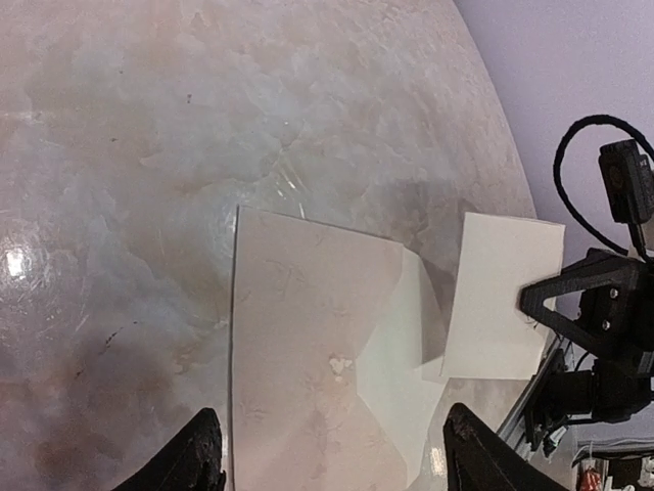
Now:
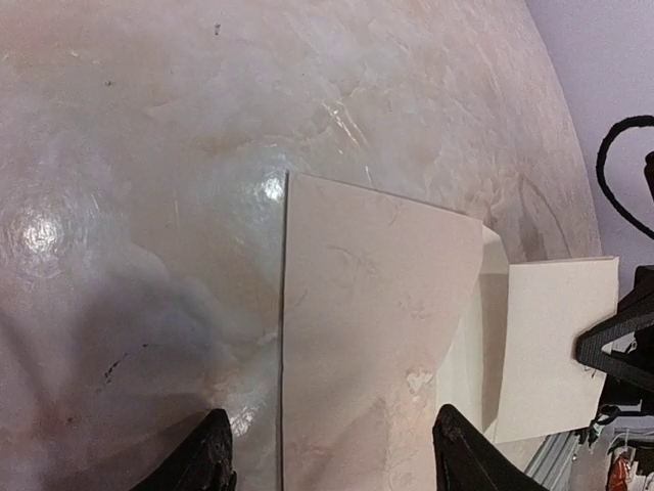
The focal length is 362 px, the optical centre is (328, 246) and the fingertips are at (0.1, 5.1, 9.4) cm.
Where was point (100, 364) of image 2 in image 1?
[103, 334]
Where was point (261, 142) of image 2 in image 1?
[219, 184]
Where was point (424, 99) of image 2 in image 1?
[355, 146]
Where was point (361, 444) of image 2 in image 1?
[294, 411]
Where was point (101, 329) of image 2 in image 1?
[104, 309]
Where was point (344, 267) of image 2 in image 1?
[279, 275]
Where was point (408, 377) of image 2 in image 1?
[330, 361]
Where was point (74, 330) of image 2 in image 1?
[85, 308]
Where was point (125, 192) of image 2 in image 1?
[124, 217]
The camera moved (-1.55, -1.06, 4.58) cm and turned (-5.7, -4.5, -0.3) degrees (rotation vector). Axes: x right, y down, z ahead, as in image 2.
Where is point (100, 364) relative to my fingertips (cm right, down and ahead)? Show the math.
Match in image 1: (103, 334)
Lens distortion: large, but it has little effect on this depth
Corrected for the turn = (103, 334) rotated by (5.7, 4.5, 0.3) degrees = (144, 293)
Parallax in y = 293 - 364 = -71 px
Pixels from centre = 293 - 246 = 47 px
Depth = (focal length * move down - pixels from centre * move ahead) / parallax = (362 * (-1.06) - 47 * 4.58) / (-71) = (-383.72 - 215.26) / (-71) = -598.98 / (-71) = 8.4 cm
Right of the camera ≈ -6.4 cm
Down from the camera ≈ 3.3 cm
Offset = (right, down, depth) - fingertips = (-6.4, 3.3, 8.4) - (0.1, 5.1, 9.4) = (-6.5, -1.8, -1.0) cm
Between the fingers? no
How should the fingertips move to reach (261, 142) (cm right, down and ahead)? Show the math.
Match in image 1: (219, 184)
Lens distortion: too large to triangulate
Depth by eye ≈ 11.8 cm
Right of the camera ≈ -2.3 cm
Down from the camera ≈ -3.5 cm
Offset = (right, down, depth) - fingertips = (-2.3, -3.5, 11.8) - (0.1, 5.1, 9.4) = (-2.4, -8.6, 2.4) cm
Between the fingers? no
